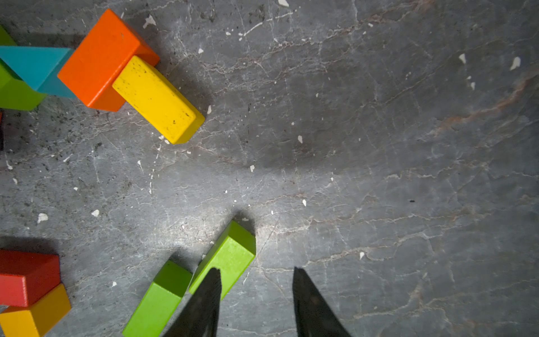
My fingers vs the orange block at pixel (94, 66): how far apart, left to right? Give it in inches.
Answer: left 4.7
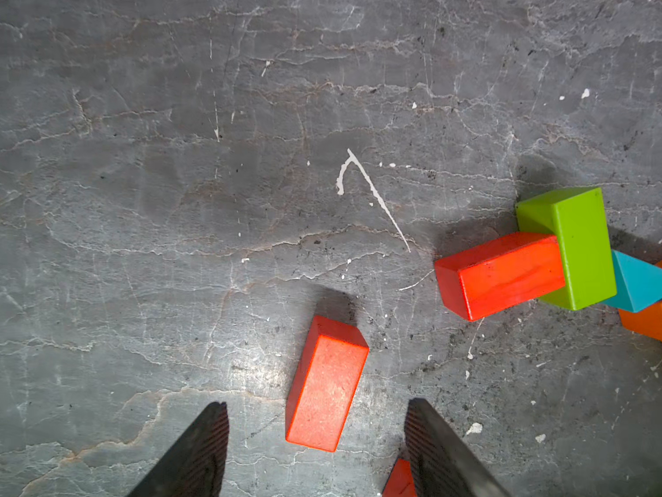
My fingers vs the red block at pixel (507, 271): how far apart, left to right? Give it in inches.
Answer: right 4.1
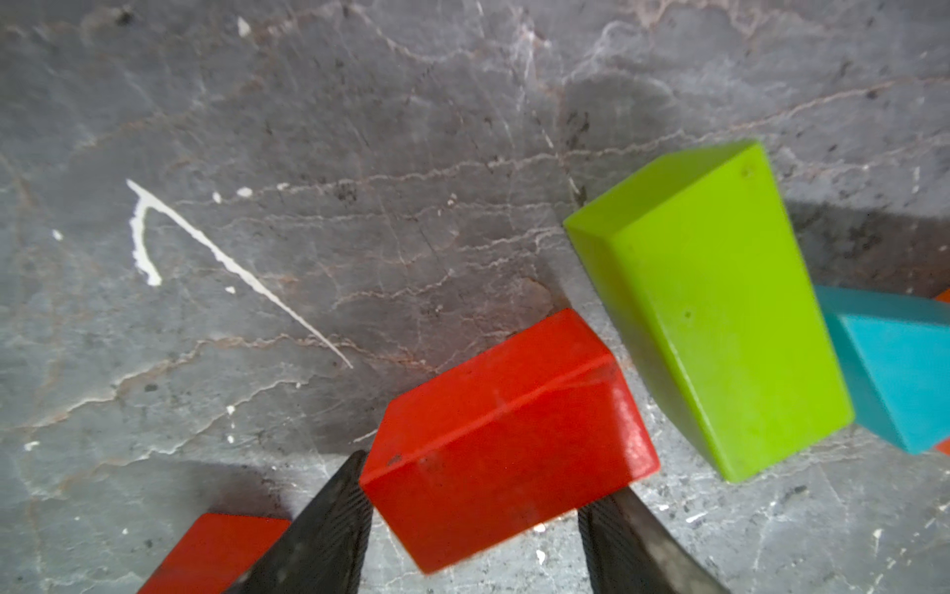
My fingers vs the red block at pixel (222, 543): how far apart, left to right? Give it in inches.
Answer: left 2.9
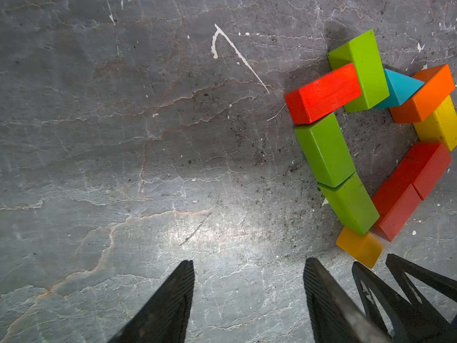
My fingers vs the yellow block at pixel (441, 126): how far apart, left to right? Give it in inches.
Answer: right 8.5
